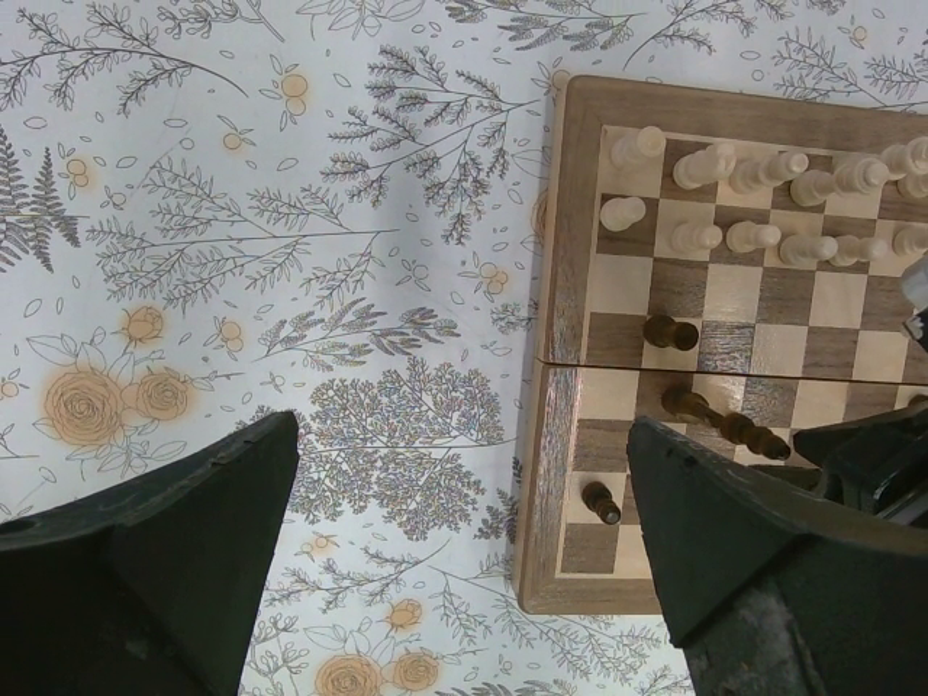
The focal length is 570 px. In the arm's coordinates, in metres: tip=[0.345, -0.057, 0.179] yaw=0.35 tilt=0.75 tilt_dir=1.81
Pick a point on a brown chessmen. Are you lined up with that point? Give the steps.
Brown chessmen: at (598, 496)
Going straight down, the gripper lands at: (431, 352)
Gap right in the image ≈ 0.087 m
Gap up in the image ≈ -0.073 m
Image right, in the arm's axes = (cos(yaw), sin(yaw)) = (cos(0.35), sin(0.35)) = (0.939, 0.343)
Image up, in the arm's axes = (-sin(yaw), cos(yaw)) = (-0.343, 0.939)
Move = gap right * image right + gap up * image up = 0.087 * (0.939, 0.343) + (-0.073) * (-0.343, 0.939) = (0.107, -0.039) m
Target = tip + move = (0.345, -0.057) + (0.107, -0.039) = (0.452, -0.096) m
Distance to move = sqrt(0.107^2 + (-0.039)^2) = 0.114 m
Lined up (within 0.02 m)? 0.114 >= 0.02, so no
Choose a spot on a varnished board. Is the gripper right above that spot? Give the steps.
Varnished board: at (577, 564)
Going straight down, the gripper lands at: (431, 352)
Gap right in the image ≈ 0.081 m
Gap up in the image ≈ -0.118 m
Image right, in the arm's axes = (cos(yaw), sin(yaw)) = (cos(0.35), sin(0.35)) = (0.939, 0.343)
Image up, in the arm's axes = (-sin(yaw), cos(yaw)) = (-0.343, 0.939)
Move = gap right * image right + gap up * image up = 0.081 * (0.939, 0.343) + (-0.118) * (-0.343, 0.939) = (0.117, -0.083) m
Target = tip + move = (0.345, -0.057) + (0.117, -0.083) = (0.462, -0.140) m
Distance to move = sqrt(0.117^2 + (-0.083)^2) = 0.143 m
Lined up (within 0.02 m)? 0.143 >= 0.02, so no
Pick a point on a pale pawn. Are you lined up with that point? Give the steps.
Pale pawn: at (711, 166)
Going straight down, the gripper lands at: (431, 352)
Gap right in the image ≈ 0.124 m
Gap up in the image ≈ 0.092 m
Image right, in the arm's axes = (cos(yaw), sin(yaw)) = (cos(0.35), sin(0.35)) = (0.939, 0.343)
Image up, in the arm's axes = (-sin(yaw), cos(yaw)) = (-0.343, 0.939)
Move = gap right * image right + gap up * image up = 0.124 * (0.939, 0.343) + 0.092 * (-0.343, 0.939) = (0.085, 0.129) m
Target = tip + move = (0.345, -0.057) + (0.085, 0.129) = (0.430, 0.072) m
Distance to move = sqrt(0.085^2 + 0.129^2) = 0.154 m
Lined up (within 0.02 m)? 0.154 >= 0.02, so no
